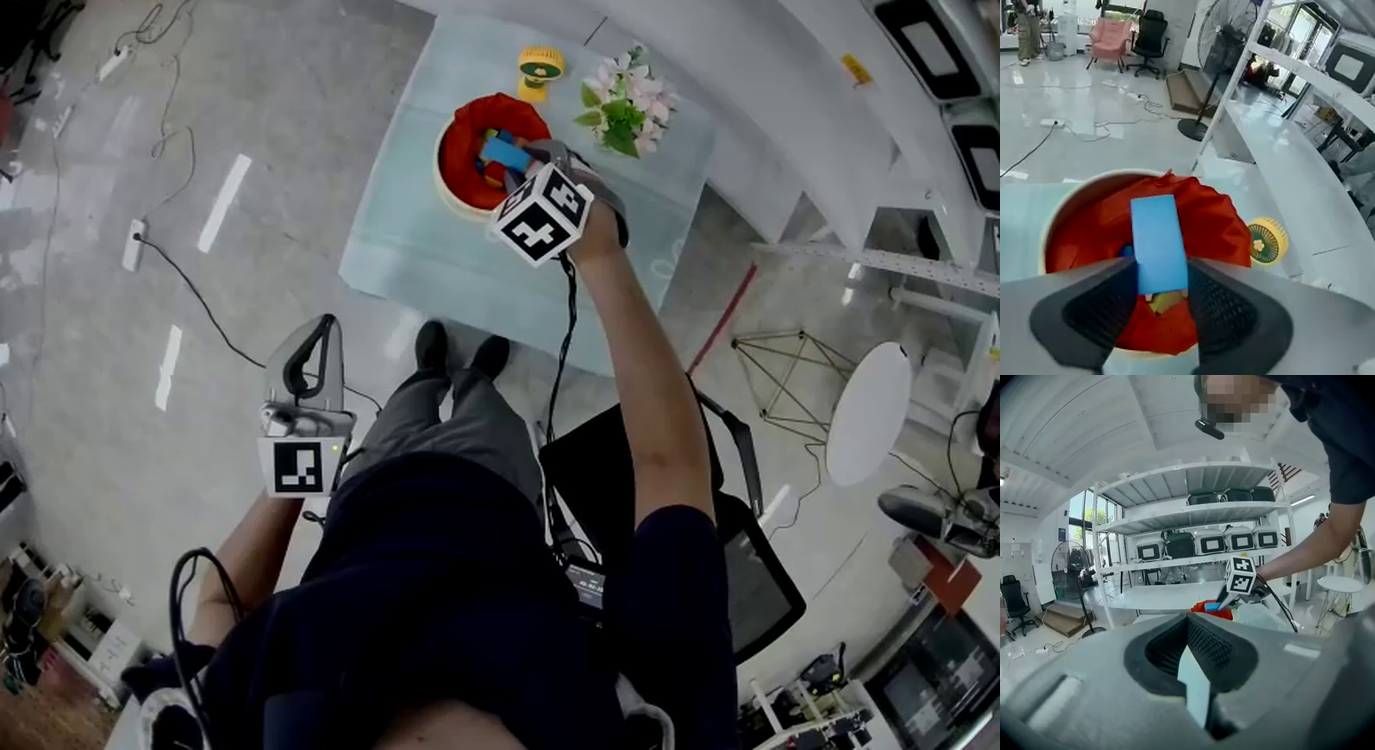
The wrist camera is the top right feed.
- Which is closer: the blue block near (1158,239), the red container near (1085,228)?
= blue block
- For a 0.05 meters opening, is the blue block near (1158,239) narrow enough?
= yes
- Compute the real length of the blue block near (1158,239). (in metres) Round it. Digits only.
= 0.06
